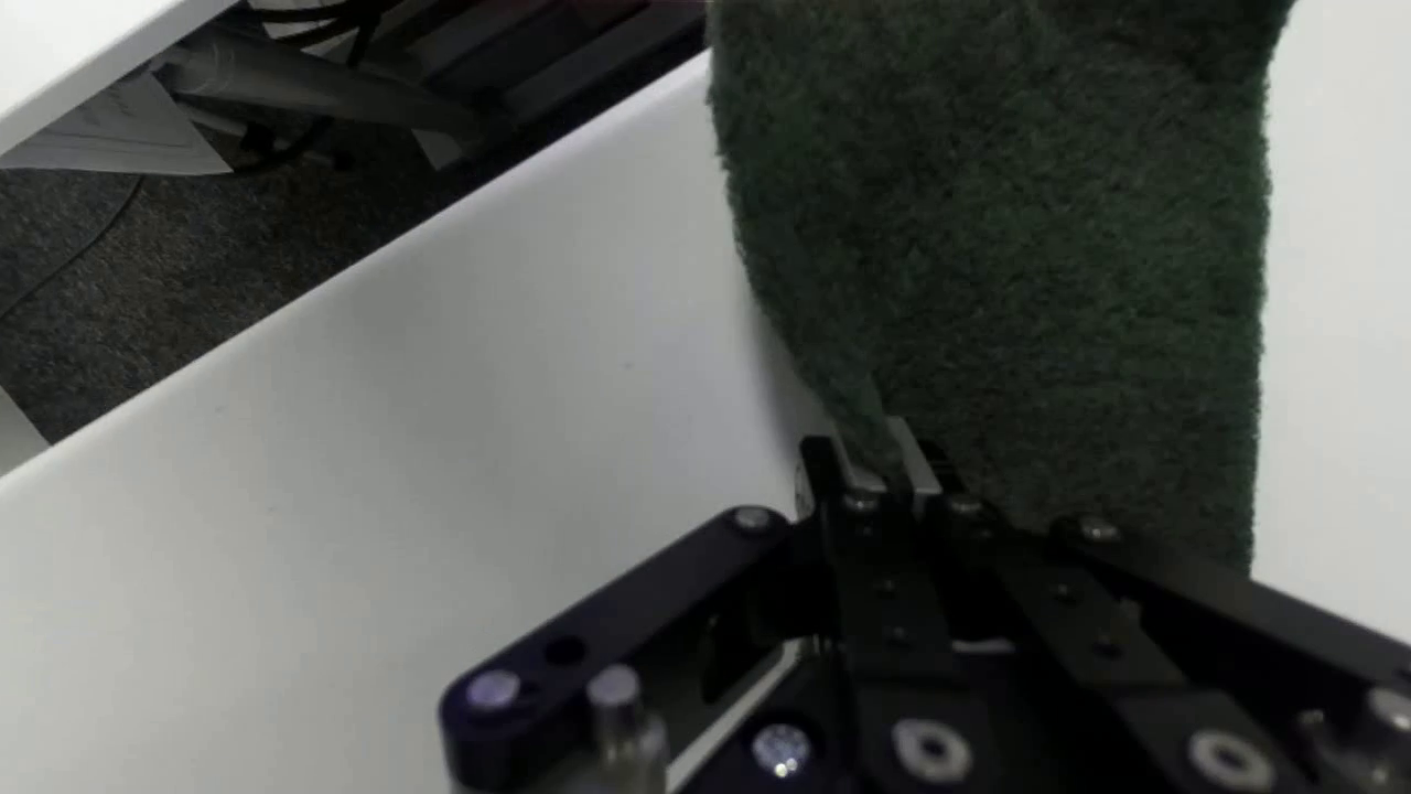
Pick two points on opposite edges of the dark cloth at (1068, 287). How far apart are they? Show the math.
True size: about 10.4 cm
Endpoints: (751, 287), (1264, 287)
Apparent size = 1264 - 751 = 513 px
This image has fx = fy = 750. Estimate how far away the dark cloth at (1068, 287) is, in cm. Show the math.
Distance = focal length * true size / apparent size = 750 * 10.4 / 513 = 15.2 cm
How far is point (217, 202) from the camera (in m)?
1.041
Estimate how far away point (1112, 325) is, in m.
0.155
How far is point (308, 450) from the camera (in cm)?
17.2
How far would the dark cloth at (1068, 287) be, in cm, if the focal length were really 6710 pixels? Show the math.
Distance = focal length * true size / apparent size = 6710 * 10.4 / 513 = 136.0 cm
